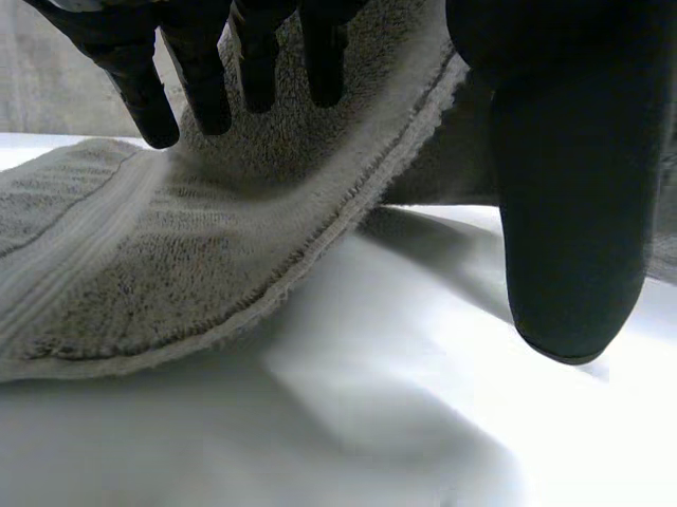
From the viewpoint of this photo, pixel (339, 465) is 142 mm away.
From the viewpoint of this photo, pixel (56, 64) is 548 mm away.
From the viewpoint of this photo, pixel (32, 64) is 533 mm away.
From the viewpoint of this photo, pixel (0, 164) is 440 mm away.
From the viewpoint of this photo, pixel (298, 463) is 141 mm away.
